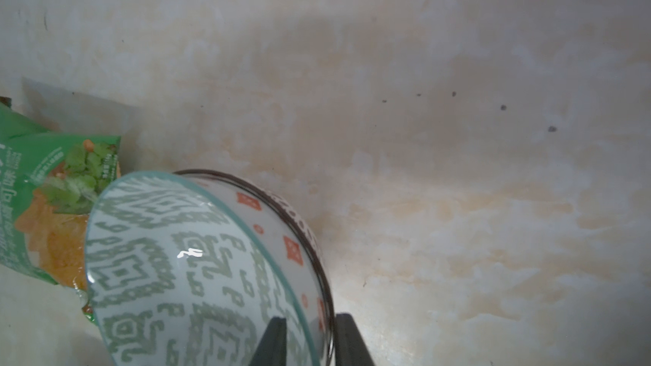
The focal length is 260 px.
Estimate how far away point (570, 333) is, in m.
0.130
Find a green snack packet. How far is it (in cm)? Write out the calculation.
Pixel: (41, 174)
Endpoints: (19, 271), (51, 131)
Apparent size = √((51 − 19)² + (271 − 131)²) = 144 px
Physical size ≈ 9.1 cm
Depth = focal length × physical size / apparent size = 260 × 9.1 / 144 = 16.4 cm
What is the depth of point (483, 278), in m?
0.136
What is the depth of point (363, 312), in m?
0.157
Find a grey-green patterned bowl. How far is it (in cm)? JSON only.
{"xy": [189, 286], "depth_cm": 12.9}
